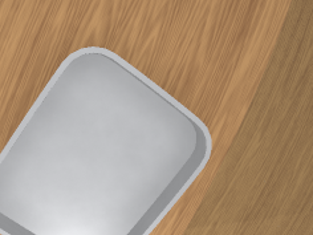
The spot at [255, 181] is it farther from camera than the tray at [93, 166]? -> yep
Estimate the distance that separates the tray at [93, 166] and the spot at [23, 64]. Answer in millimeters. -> 151 mm
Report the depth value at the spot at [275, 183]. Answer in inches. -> 57.3 in
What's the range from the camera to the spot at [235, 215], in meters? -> 1.437 m
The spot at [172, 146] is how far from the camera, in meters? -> 0.438 m
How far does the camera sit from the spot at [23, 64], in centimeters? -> 38.2 cm
